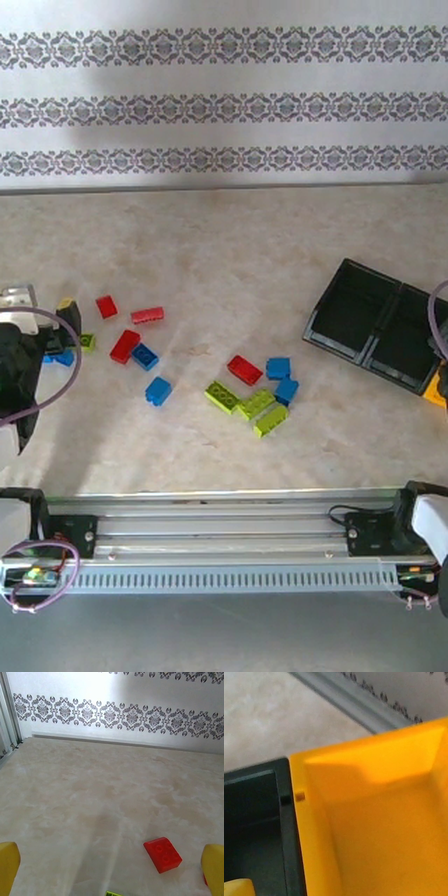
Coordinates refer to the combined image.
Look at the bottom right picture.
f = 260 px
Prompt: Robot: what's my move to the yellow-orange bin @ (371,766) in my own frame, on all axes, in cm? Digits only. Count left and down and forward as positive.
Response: [-1.5, -0.6, 12.0]

